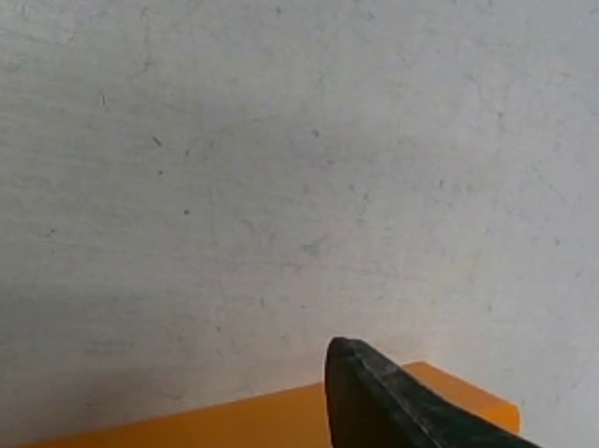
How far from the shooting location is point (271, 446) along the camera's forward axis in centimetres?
17.8

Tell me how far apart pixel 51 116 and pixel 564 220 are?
0.197 m

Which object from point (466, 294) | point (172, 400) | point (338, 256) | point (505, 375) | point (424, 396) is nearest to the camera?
point (424, 396)

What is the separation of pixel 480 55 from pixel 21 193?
13.8cm

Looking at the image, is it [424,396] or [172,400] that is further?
[172,400]

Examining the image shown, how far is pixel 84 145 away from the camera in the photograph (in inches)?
6.03

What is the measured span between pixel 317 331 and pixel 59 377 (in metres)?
0.076

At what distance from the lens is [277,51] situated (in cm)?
18.2

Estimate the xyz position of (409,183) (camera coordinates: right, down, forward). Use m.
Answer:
(0.028, -0.011, 0.227)

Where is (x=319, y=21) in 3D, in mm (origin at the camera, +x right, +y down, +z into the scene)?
(4, -45, 189)

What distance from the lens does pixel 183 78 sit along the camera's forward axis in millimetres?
166

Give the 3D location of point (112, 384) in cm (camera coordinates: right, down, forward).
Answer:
(-4.0, 3.4, 17.1)

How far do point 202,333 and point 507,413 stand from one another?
9.4cm

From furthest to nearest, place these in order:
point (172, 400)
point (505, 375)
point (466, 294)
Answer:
point (505, 375) → point (466, 294) → point (172, 400)

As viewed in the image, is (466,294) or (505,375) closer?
(466,294)

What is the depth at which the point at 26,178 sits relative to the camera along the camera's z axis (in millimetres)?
146

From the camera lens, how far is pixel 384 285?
0.757ft

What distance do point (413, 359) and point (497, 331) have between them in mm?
43

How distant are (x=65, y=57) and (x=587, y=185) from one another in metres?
0.205

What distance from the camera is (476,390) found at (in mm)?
238

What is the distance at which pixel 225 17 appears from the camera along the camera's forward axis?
0.169 meters

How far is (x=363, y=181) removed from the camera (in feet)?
0.699

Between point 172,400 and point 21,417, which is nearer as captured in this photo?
point 21,417
